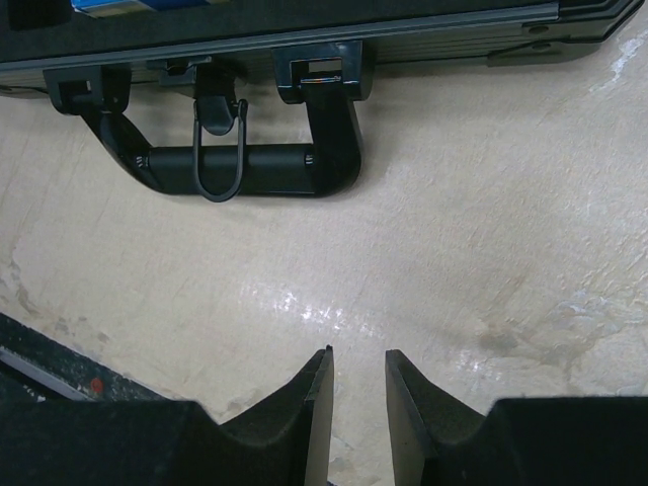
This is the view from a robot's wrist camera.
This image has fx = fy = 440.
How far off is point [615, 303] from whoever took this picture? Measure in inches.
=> 6.7 inches
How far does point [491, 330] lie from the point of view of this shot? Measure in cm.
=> 19.1 centimeters
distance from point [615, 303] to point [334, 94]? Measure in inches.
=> 5.6 inches
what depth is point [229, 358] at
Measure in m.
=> 0.252 meters
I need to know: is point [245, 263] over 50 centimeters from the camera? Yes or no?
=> No
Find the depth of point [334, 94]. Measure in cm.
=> 16.9 centimeters
